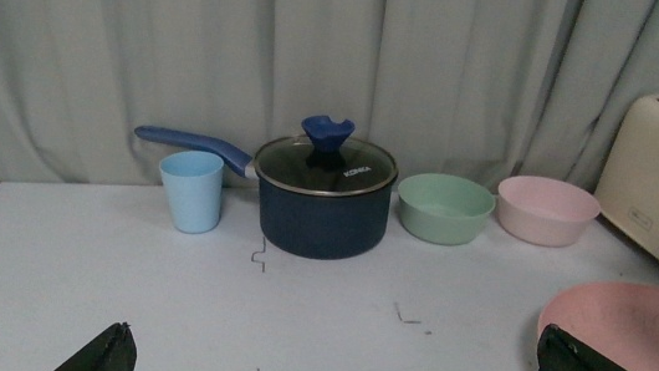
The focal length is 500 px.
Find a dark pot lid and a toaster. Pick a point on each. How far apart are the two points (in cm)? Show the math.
Dark pot lid: at (290, 163), depth ≈ 57.6 cm
Toaster: at (638, 184), depth ≈ 59.5 cm
Difference in the image plane ≈ 42.3 cm
Depth difference = 59.5 - 57.6 = 1.9 cm
Straight-line distance = sqrt(difference in the image plane^2 + depth difference^2) = sqrt(42.3^2 + 1.9^2) = 42.3 cm
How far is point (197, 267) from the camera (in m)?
0.569
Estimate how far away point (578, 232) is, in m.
0.606
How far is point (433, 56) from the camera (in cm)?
59.3
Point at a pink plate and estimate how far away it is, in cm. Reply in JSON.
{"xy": [627, 321], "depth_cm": 47.8}
